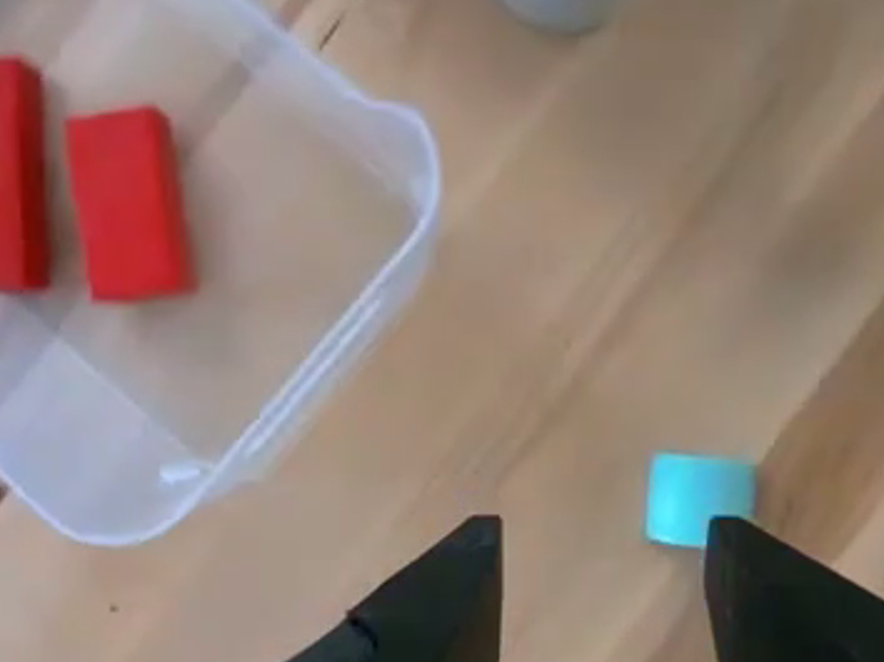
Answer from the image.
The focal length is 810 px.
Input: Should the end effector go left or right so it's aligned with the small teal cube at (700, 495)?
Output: right
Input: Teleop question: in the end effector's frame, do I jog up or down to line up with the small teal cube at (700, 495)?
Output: down
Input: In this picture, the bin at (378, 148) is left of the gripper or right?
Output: left
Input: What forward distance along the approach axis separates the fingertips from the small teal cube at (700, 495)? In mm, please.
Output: about 150 mm
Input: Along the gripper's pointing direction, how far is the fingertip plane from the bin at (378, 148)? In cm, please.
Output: about 20.3 cm
